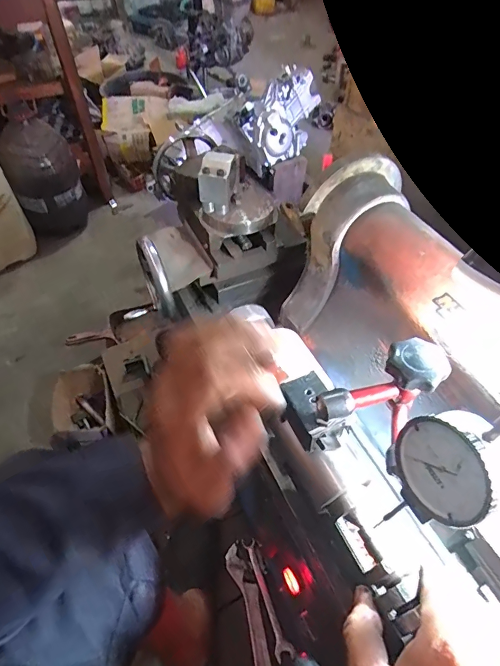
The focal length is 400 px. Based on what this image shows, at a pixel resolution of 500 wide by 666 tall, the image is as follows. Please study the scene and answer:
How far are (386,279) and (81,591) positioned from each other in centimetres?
40.3

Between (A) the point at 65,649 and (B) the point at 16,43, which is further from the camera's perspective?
(B) the point at 16,43

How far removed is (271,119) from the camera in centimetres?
152.1

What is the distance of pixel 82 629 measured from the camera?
0.337m

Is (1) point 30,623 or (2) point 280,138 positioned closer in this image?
(1) point 30,623

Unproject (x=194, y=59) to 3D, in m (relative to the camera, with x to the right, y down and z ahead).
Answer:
(-0.318, -1.558, 2.293)

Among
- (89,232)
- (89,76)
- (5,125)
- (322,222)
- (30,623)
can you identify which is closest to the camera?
(30,623)

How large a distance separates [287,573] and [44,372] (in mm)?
983

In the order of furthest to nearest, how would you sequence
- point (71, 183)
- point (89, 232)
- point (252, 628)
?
point (89, 232), point (71, 183), point (252, 628)

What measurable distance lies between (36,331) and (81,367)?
47.6 cm

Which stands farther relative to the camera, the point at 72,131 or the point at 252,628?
the point at 72,131

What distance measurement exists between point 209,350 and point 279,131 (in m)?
1.531

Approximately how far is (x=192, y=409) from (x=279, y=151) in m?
1.584

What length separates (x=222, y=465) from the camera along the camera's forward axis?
24.8 cm

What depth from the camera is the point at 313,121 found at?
2.323 m

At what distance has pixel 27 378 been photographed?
124.3cm

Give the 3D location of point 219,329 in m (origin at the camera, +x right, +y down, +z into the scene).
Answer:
(-0.019, -0.003, 0.256)

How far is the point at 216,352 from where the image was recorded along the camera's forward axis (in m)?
0.250

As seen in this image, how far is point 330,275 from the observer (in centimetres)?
50.9

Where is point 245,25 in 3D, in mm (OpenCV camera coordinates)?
(-23, -1548, 2021)

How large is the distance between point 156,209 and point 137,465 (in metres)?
1.655

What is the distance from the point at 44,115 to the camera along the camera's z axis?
1.514m

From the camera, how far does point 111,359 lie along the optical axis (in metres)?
1.169
